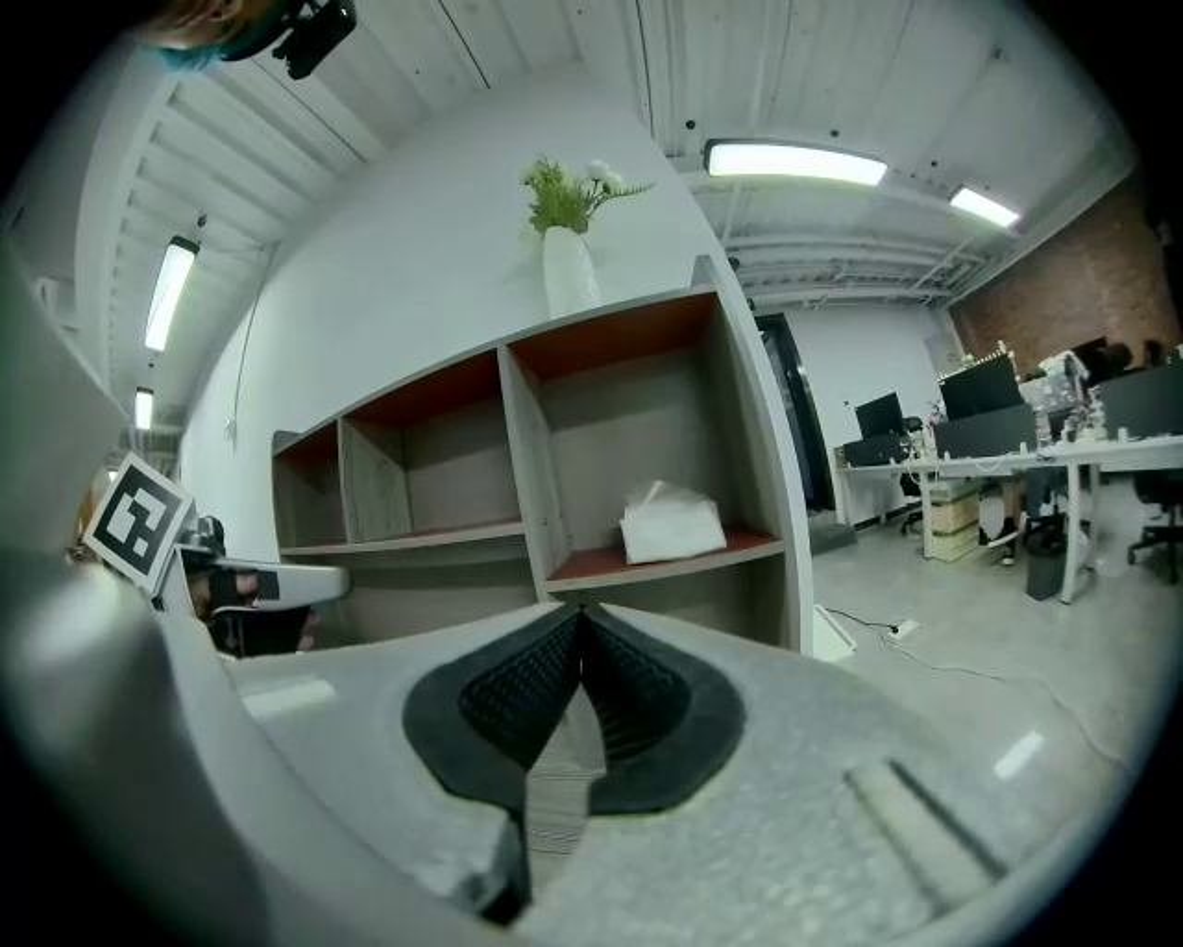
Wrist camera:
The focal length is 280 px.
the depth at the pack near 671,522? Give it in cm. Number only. 27.0
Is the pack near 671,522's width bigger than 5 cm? yes
